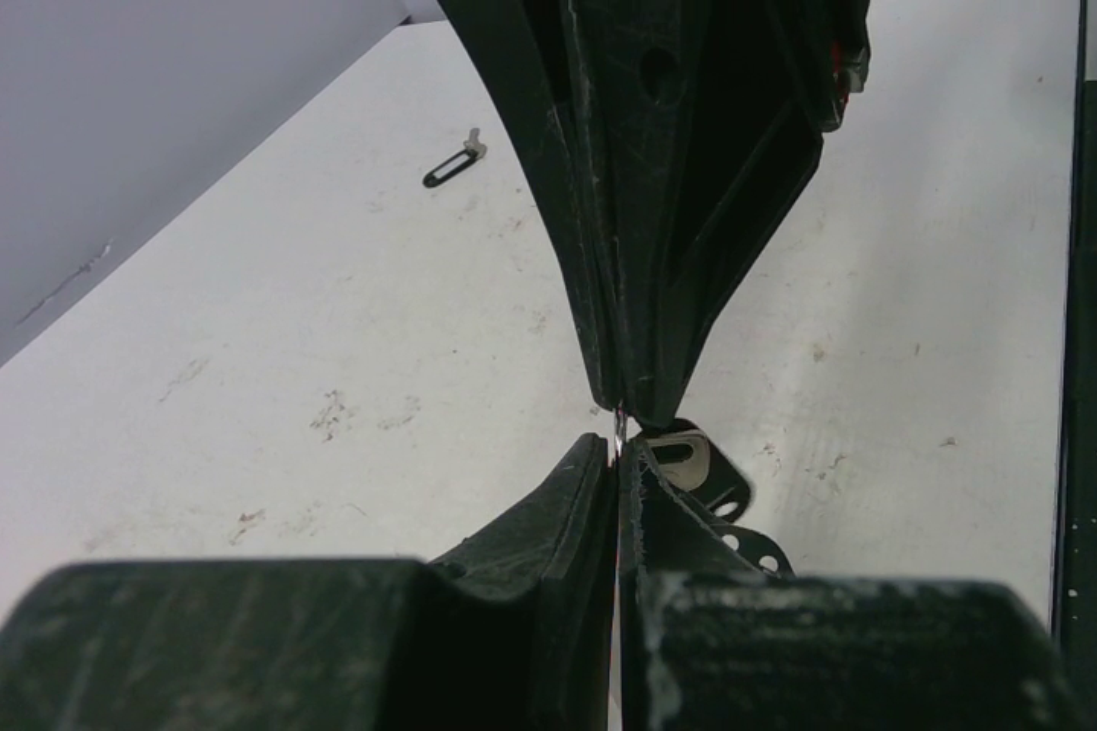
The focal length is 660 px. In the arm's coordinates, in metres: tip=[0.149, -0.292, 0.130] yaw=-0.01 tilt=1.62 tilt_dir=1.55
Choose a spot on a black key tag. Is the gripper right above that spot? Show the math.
Black key tag: pixel (460, 160)
Going straight down, the gripper lands at: (710, 641)
Offset right in the picture ≈ -0.175 m
Offset up in the picture ≈ 0.384 m
Picture right, in the arm's axes = (cos(yaw), sin(yaw)) = (cos(-0.01), sin(-0.01)) = (1.000, -0.010)
Picture up, in the arm's axes = (-sin(yaw), cos(yaw)) = (0.010, 1.000)
Move = offset right * picture right + offset up * picture up = -0.175 * (1.000, -0.010) + 0.384 * (0.010, 1.000) = (-0.171, 0.386) m
Target = tip + move = (0.149, -0.292) + (-0.171, 0.386) = (-0.022, 0.094) m
Length of the move = sqrt((-0.171)^2 + 0.386^2) = 0.422 m
Lined up (within 0.02 m)? 0.422 >= 0.02, so no
